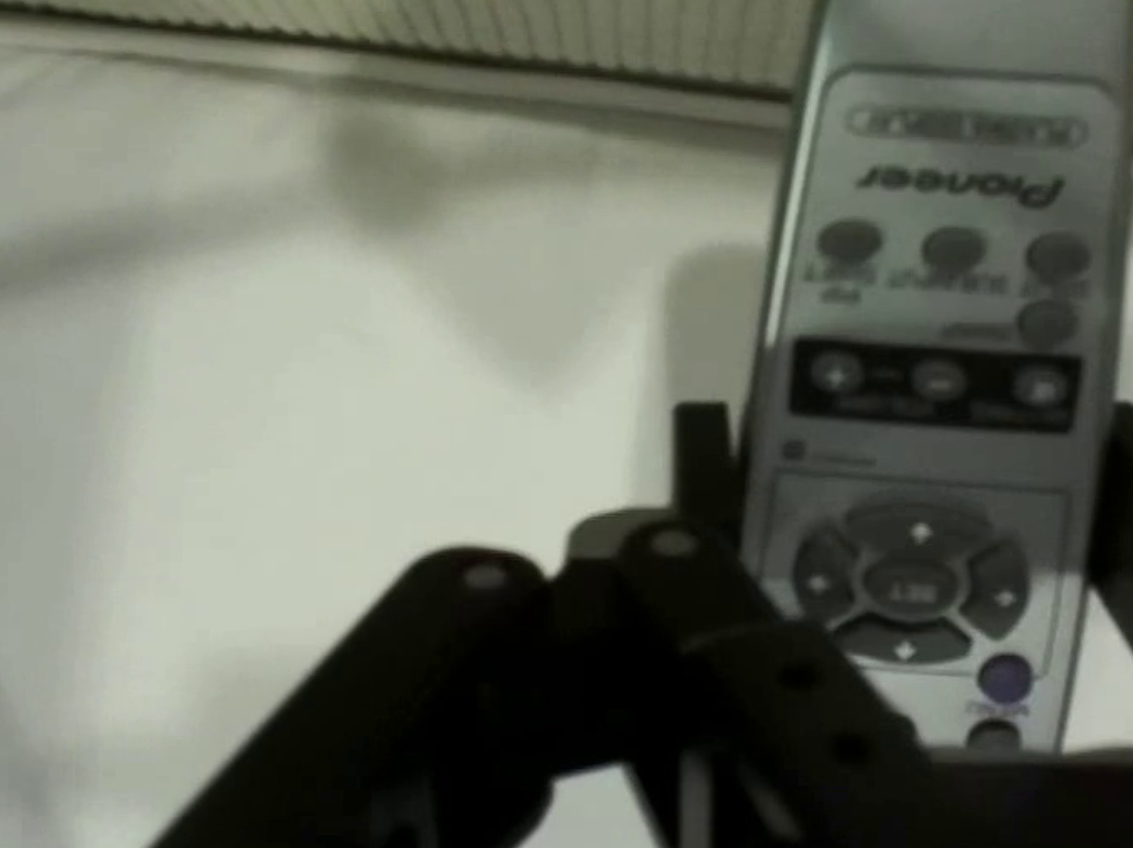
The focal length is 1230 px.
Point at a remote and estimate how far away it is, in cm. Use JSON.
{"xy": [936, 367], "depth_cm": 15.1}
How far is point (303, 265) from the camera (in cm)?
26.8
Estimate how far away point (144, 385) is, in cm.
26.6
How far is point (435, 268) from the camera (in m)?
0.270
